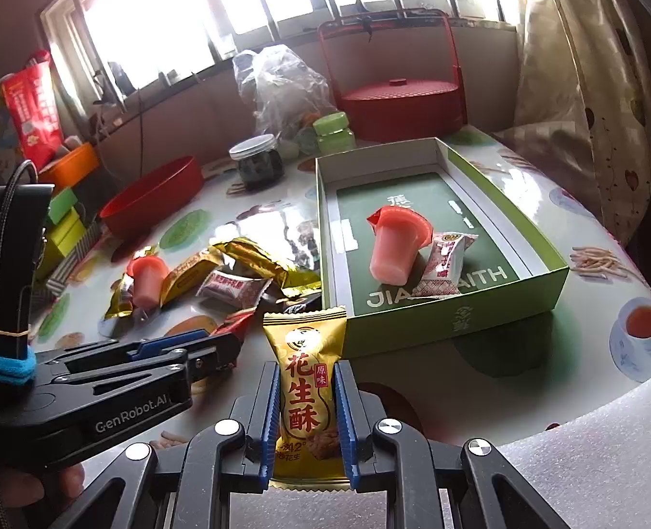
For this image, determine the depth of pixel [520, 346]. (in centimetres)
About 14.2 centimetres.
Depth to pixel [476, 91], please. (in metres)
0.552 metres or so.
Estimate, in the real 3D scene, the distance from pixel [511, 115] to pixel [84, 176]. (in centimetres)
My estimate is 106.4 centimetres.
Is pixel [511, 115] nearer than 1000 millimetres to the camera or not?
yes
